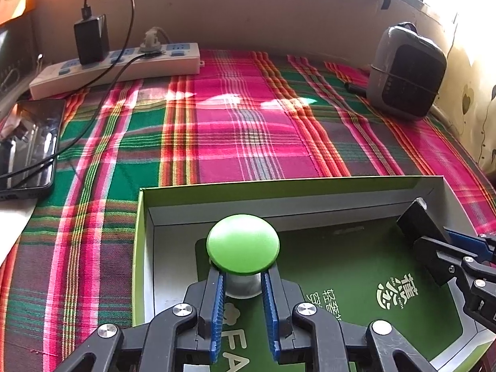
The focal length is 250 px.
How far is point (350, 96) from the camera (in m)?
0.320
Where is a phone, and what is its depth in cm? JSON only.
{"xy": [36, 129], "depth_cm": 17.5}
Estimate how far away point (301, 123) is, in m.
0.244
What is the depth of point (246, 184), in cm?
13.4
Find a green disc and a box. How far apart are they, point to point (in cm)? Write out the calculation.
Green disc: at (242, 245), depth ≈ 11.2 cm
Box: at (345, 248), depth ≈ 15.3 cm
Gap in the image plane ≈ 7.0 cm
Depth gap = 15.3 − 11.2 = 4.1 cm
Distance = √(gap in the image plane² + depth gap²) = √(7.0² + 4.1²) = 8.1 cm
